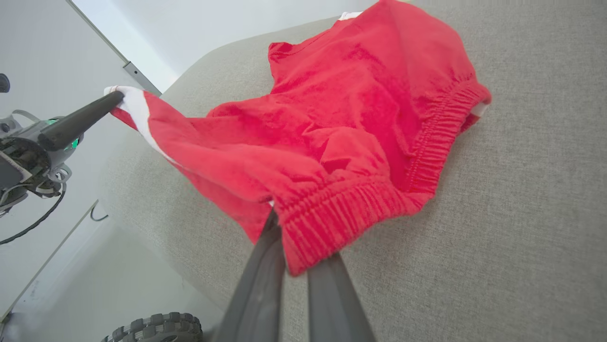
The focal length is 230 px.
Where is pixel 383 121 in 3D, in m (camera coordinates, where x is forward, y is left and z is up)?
(0.196, -0.067, 0.056)

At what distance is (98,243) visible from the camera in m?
1.131

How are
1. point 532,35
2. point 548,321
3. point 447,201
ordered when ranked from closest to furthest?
point 548,321 < point 447,201 < point 532,35

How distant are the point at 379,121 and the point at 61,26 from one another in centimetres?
127.9

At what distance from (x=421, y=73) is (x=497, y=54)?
9.0 cm

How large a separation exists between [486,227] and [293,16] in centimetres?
70.2

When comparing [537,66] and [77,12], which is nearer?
[537,66]

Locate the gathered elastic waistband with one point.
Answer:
[341,214]

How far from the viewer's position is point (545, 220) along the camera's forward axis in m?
0.128

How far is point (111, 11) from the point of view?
0.896 m

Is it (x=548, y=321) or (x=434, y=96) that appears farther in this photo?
(x=434, y=96)

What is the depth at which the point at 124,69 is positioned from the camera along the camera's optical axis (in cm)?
102.0

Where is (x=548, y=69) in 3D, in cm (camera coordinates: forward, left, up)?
(17.2, -19.4, 9.4)

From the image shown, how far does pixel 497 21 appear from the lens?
227 mm

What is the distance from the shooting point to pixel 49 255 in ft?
3.563

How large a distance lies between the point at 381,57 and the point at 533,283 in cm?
21.6

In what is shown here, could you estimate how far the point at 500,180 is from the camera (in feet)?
0.485

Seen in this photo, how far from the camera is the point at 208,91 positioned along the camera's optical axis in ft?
1.429
